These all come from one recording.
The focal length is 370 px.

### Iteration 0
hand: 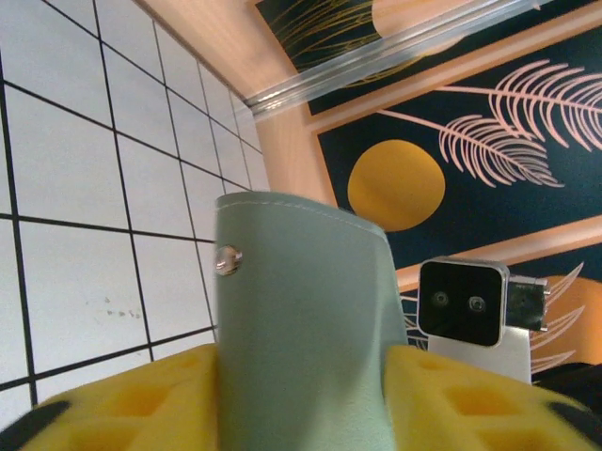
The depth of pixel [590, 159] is 0.610 m.
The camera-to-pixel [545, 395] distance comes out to 0.067 m.

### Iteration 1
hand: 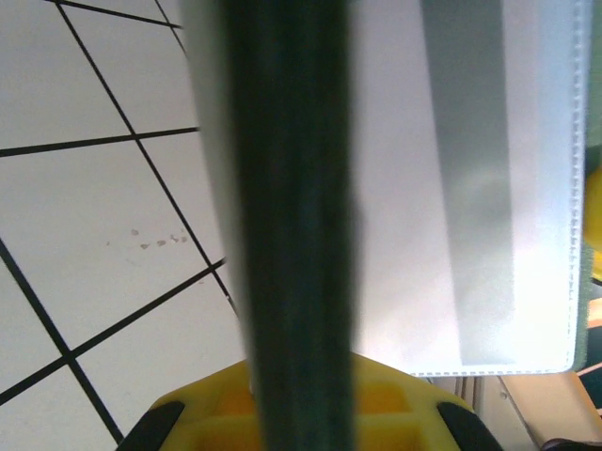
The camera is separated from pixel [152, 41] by 0.294 m.
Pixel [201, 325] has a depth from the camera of 0.224 m.

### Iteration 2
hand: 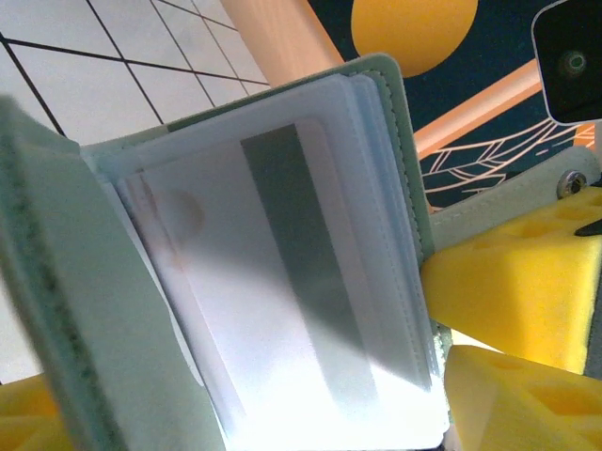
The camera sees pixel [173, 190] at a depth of 0.074 m.

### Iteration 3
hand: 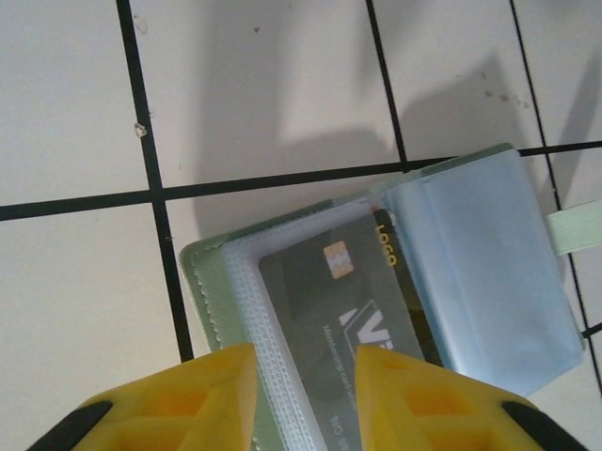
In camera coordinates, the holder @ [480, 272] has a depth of 0.149 m.
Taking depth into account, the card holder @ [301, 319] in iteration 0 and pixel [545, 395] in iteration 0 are 0.048 m apart.
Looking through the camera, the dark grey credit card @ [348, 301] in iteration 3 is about 0.126 m away.

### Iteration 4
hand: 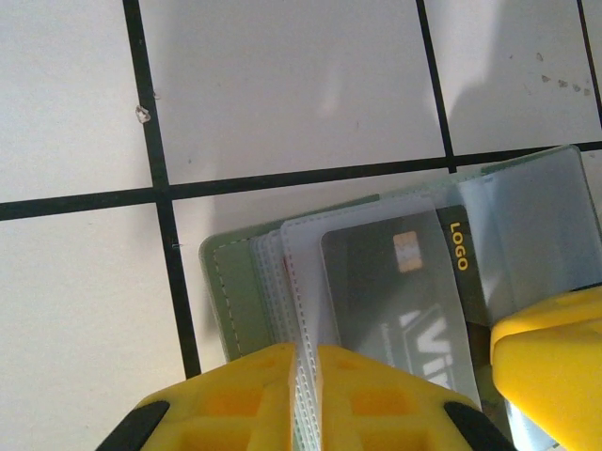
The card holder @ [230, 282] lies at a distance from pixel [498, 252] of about 0.087 m.
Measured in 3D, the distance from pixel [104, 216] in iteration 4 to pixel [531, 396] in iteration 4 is 0.116 m.
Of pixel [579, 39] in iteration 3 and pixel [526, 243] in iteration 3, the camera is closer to pixel [526, 243] in iteration 3.
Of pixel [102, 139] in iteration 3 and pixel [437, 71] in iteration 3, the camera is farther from pixel [437, 71] in iteration 3.
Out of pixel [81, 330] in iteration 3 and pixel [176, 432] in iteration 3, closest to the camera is pixel [176, 432] in iteration 3.
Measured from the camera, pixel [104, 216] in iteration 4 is 0.090 m away.
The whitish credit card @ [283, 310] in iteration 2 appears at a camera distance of 0.083 m.
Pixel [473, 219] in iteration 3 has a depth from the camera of 0.151 m.
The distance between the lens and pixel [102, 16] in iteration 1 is 0.264 m.
